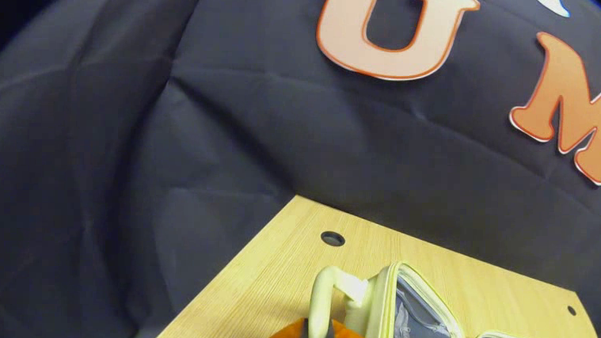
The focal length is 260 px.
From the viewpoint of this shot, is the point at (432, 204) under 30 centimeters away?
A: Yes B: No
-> B
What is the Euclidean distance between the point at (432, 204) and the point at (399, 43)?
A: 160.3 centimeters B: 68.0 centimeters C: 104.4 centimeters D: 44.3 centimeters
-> D
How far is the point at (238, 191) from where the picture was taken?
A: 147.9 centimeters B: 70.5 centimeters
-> B
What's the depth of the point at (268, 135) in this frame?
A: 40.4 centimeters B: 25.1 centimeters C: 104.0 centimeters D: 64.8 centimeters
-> D
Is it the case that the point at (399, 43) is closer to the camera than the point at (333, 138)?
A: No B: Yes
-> B
